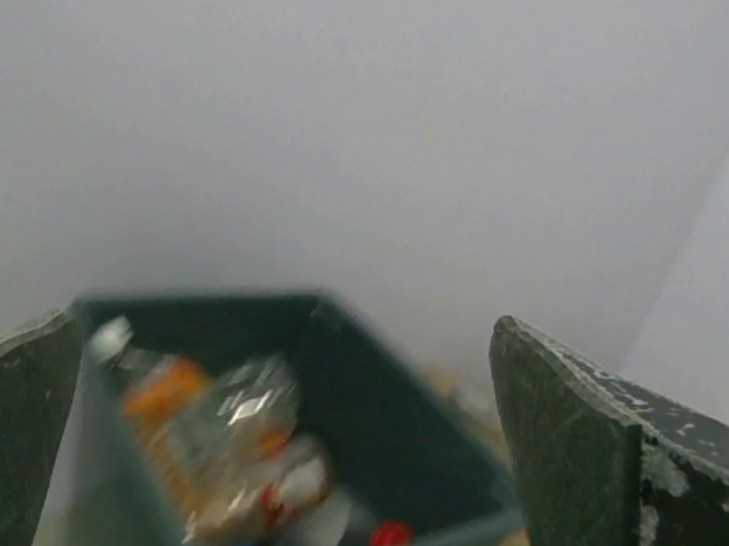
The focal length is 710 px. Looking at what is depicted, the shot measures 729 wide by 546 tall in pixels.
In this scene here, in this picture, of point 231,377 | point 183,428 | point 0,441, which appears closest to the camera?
point 0,441

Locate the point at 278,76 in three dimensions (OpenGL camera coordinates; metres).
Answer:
(-0.084, 0.192, -0.682)

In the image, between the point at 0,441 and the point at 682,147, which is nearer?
the point at 0,441

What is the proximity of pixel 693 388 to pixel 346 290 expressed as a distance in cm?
49.8

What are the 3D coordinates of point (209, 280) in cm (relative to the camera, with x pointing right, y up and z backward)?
(-16.6, -0.8, -75.2)

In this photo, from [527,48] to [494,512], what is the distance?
488 mm

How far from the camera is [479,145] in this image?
0.811m

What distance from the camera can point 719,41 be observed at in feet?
2.870

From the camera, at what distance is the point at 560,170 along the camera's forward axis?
2.869ft

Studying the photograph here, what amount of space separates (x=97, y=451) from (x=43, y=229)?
0.262 meters

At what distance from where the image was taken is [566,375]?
0.109m

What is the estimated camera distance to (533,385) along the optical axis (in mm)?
124

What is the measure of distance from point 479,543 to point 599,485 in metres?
0.408

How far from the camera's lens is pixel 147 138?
657 millimetres

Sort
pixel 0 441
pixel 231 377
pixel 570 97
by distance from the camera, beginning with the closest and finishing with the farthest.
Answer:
pixel 0 441 < pixel 231 377 < pixel 570 97

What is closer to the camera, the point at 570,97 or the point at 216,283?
the point at 216,283

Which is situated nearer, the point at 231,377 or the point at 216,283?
the point at 231,377

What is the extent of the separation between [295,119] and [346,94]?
0.058m

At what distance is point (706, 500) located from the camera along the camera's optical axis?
0.233 feet

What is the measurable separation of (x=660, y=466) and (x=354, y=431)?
596 millimetres

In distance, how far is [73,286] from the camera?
692mm

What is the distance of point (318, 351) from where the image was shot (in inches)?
27.70

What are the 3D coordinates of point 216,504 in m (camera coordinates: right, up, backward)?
(-0.118, -0.183, -0.563)
